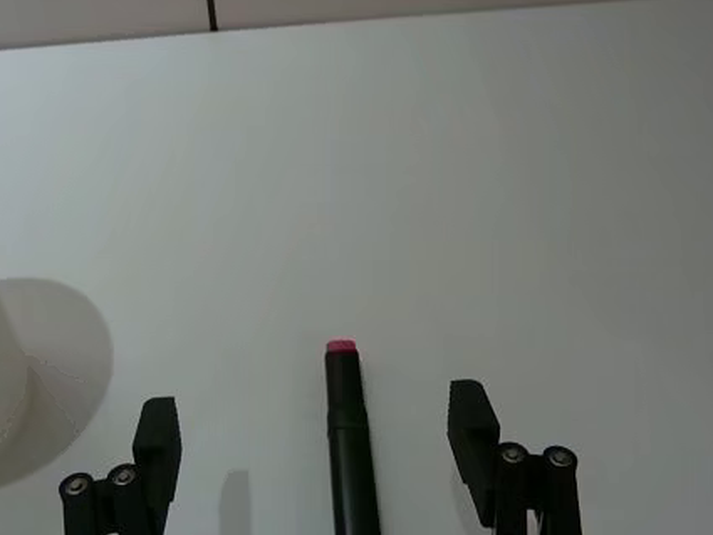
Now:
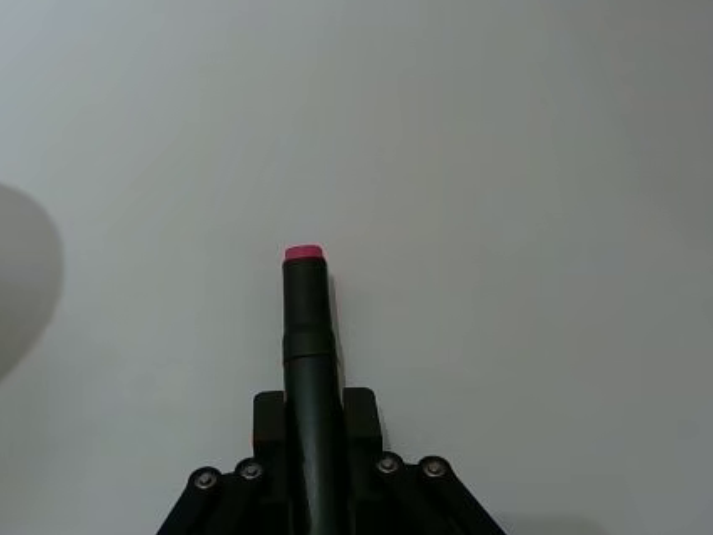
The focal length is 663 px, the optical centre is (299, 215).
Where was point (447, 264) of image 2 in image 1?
[419, 346]
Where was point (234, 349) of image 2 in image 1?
[254, 419]
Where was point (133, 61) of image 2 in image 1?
[159, 174]
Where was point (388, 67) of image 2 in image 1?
[369, 179]
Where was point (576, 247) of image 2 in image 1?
[520, 331]
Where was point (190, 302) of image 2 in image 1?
[217, 381]
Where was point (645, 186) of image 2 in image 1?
[574, 280]
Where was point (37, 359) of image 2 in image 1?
[97, 430]
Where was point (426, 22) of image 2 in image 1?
[400, 139]
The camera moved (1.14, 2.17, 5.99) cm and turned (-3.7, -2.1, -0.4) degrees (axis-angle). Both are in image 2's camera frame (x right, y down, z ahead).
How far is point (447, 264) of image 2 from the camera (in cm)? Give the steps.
Match in image 1: (419, 346)
Lens distortion: small
With the camera's turn undone = (419, 346) rotated by (3.7, 2.1, 0.4) degrees = (442, 304)
Disparity in y = 304 - 264 = 40 px
Pixels from centre = 304 - 215 = 89 px
Depth = (focal length × move down - pixels from centre × move ahead) / disparity = (663 × 2.17 - 89 × 5.99) / 40 = (1438.71 - 533.11) / 40 = 905.6 / 40 = 22.6 cm
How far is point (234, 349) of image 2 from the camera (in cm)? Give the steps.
Match in image 1: (254, 419)
Lens distortion: small
With the camera's turn undone = (254, 419) rotated by (3.7, 2.1, 0.4) degrees = (278, 372)
Disparity in x = 278 - 234 = 44 px
Pixels from centre = 278 - 299 = -21 px
Depth = (focal length × move right - pixels from centre × move ahead) / disparity = (663 × 1.14 - (-21) × 5.99) / 44 = (755.82 - (-125.79)) / 44 = 881.61 / 44 = 20.0 cm
